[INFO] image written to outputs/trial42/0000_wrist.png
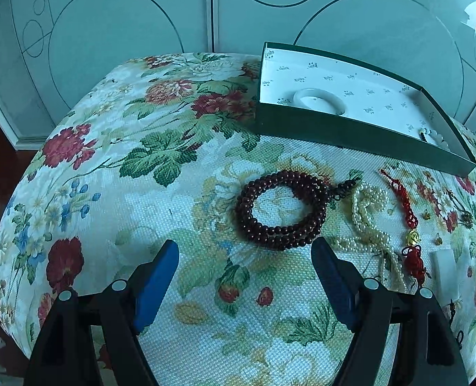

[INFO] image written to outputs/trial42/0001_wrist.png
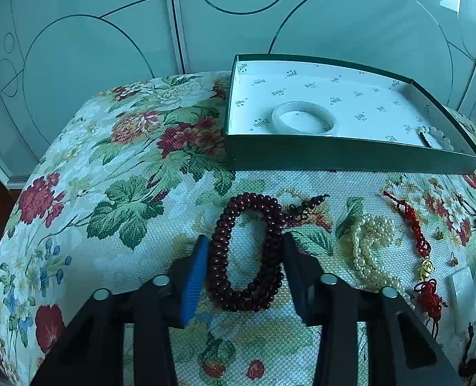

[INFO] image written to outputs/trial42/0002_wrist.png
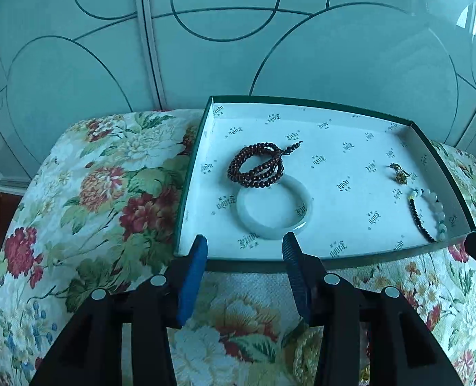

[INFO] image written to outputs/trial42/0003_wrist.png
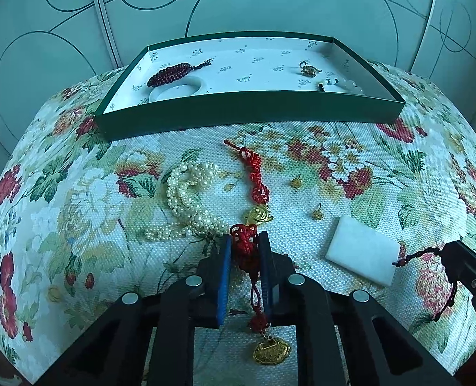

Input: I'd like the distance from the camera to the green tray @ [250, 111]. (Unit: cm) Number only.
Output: 17.8
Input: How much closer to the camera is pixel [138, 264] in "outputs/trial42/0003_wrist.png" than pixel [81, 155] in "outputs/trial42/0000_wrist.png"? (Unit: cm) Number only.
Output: 6.1
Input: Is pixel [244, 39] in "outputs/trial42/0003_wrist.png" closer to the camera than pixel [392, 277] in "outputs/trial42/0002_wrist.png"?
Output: Nope
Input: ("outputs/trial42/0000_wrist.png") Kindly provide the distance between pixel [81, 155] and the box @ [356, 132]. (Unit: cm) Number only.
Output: 28.9
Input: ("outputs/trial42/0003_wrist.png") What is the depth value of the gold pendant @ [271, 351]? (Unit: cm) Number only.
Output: 9.1
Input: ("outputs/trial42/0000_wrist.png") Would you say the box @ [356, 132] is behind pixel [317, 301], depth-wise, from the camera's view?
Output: Yep
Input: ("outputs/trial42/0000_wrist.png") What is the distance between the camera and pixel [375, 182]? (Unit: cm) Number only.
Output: 16.7
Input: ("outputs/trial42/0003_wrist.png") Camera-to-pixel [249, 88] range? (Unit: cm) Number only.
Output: 22.6
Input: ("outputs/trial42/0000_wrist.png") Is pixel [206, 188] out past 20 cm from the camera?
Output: Nope
